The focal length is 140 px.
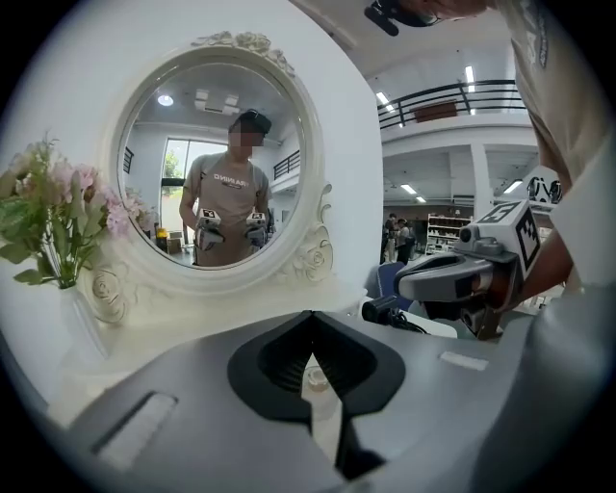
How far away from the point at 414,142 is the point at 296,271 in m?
2.94

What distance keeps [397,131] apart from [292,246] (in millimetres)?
3046

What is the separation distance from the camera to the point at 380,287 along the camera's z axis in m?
0.71

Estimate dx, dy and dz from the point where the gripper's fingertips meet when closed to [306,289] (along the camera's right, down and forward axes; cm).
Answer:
(-1.8, 8.3, 31.0)

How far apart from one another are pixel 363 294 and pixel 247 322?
32.1 centimetres

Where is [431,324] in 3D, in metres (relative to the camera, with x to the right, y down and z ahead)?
(0.379, 0.251, 0.339)

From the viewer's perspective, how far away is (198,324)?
234mm

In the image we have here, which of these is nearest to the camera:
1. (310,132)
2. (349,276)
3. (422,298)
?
(422,298)

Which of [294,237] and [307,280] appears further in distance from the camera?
[307,280]

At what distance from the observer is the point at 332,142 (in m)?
0.43

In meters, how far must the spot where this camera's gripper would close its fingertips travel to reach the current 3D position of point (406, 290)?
0.09

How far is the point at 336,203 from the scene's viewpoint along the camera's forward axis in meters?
0.48

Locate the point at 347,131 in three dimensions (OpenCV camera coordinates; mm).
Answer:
(155, -458, 496)

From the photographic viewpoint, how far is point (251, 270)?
311 millimetres

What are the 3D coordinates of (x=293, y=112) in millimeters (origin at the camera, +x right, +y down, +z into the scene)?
(-49, -387, 339)

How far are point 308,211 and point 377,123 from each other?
3.036ft

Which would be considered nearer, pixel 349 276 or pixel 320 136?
pixel 320 136

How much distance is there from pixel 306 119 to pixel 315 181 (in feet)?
0.62

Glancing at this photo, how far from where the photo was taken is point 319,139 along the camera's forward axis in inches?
14.59

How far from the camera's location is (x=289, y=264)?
0.38 m

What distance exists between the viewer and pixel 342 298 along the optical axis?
0.39m

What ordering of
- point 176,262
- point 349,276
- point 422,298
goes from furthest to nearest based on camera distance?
point 349,276 > point 176,262 > point 422,298

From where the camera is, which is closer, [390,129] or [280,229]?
[280,229]

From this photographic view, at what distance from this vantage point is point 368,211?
69.4cm

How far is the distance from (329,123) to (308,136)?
0.14 metres

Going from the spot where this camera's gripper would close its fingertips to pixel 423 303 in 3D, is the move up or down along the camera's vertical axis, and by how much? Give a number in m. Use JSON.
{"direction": "down", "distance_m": 0.022}

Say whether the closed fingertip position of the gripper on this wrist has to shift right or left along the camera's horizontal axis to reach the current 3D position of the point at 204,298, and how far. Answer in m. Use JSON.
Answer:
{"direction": "left", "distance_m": 0.223}
